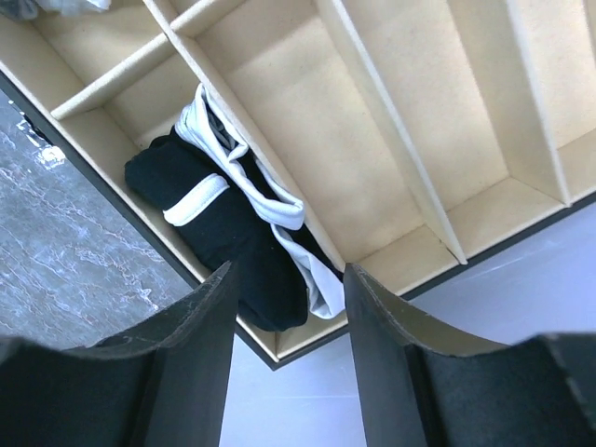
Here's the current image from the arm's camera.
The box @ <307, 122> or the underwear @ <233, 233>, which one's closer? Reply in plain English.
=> Between the box @ <307, 122> and the underwear @ <233, 233>, the nearer to the camera turns out to be the underwear.
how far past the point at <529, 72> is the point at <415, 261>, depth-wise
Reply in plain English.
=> From the camera, the point at <415, 261> is more distant than the point at <529, 72> by 54 mm.
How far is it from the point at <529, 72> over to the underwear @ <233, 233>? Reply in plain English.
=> The direct distance between the point at <529, 72> and the underwear @ <233, 233> works out to 147 mm.
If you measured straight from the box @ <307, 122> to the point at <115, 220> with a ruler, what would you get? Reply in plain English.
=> The distance separating the box @ <307, 122> and the point at <115, 220> is roughly 127 mm.
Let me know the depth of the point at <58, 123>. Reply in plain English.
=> The depth of the point at <58, 123> is 144 mm.
